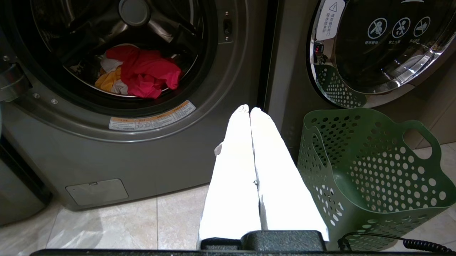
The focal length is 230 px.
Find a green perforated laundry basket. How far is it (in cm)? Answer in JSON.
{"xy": [382, 189], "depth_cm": 73.7}
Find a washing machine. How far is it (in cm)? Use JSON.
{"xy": [360, 49], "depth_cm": 63.8}
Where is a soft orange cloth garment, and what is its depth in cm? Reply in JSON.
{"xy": [105, 82], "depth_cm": 71.6}
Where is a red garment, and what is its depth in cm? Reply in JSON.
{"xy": [149, 72], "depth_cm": 69.1}
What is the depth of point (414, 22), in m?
0.624
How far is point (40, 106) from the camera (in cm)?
54.6
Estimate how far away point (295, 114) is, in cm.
74.6
